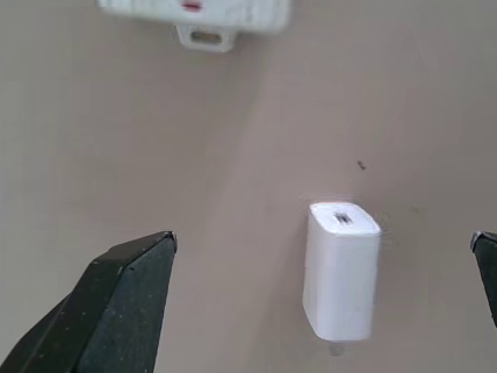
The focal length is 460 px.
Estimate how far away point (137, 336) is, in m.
0.079
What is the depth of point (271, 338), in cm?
22.1
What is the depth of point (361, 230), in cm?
17.6
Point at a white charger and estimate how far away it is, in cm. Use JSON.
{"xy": [343, 246], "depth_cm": 17.6}
